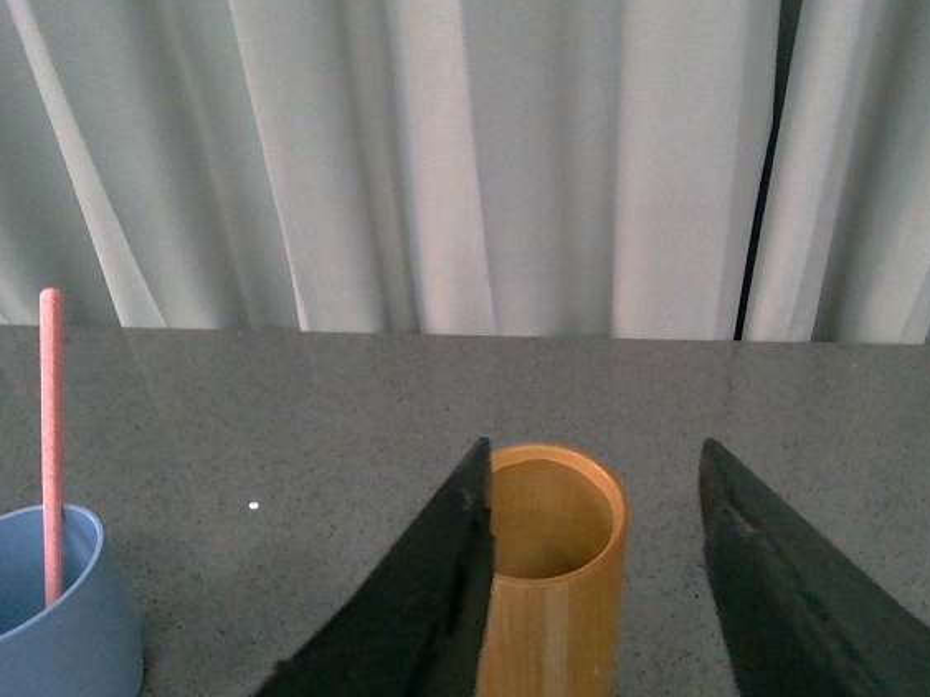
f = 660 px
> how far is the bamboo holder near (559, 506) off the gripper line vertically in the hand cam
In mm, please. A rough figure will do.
Down by 178 millimetres
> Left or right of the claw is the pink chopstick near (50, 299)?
Left
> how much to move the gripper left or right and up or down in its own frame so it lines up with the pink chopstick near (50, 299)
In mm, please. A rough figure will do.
Left by 232 millimetres, then down by 78 millimetres
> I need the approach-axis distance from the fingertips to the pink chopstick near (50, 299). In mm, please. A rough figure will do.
About 188 millimetres
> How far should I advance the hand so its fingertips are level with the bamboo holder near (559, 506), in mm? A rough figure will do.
About 157 millimetres
